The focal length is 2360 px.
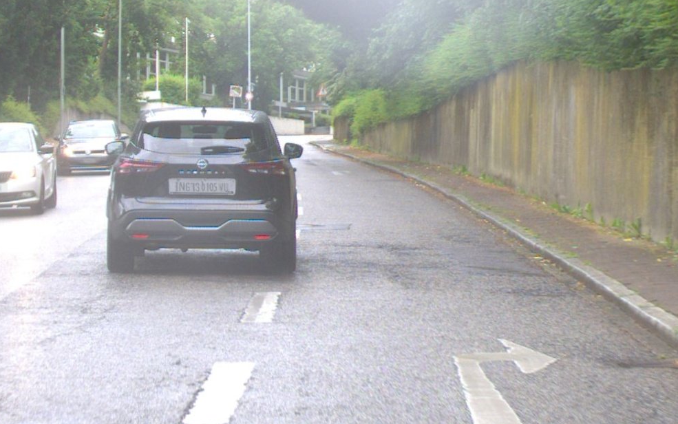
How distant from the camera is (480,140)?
5824 cm

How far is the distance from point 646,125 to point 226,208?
852cm

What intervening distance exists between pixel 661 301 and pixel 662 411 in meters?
6.24

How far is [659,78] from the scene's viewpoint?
90.3ft

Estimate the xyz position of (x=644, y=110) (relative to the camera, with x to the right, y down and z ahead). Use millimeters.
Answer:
(3718, -1228, 28724)

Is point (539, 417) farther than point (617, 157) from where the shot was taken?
No

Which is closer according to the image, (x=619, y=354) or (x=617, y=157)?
(x=619, y=354)

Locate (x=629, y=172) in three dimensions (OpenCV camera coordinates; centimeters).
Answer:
(369, -50, 3005)

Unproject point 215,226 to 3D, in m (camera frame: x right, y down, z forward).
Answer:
(-1.14, 0.13, 21.65)

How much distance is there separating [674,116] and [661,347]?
34.2 feet

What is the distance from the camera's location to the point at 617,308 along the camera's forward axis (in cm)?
1921

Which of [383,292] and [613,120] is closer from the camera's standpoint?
[383,292]

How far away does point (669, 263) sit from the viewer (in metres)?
23.1

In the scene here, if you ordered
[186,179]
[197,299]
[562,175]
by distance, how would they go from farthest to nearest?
[562,175] > [186,179] > [197,299]

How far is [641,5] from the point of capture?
22.5 metres

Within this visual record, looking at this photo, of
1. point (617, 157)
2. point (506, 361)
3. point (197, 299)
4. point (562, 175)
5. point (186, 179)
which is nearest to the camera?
point (506, 361)

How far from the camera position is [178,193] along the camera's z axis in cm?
2165

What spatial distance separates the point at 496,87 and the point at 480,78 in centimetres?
83

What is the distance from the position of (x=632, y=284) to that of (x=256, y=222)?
11.8ft

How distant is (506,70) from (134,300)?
30604mm

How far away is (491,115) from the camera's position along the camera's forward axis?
54.7 m

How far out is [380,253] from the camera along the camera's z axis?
2638 cm

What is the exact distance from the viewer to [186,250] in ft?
71.4
